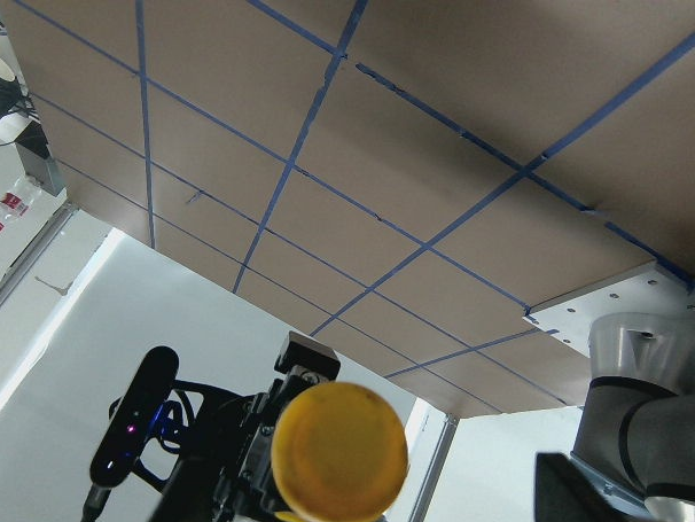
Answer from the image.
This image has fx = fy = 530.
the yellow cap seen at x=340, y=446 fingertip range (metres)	0.024
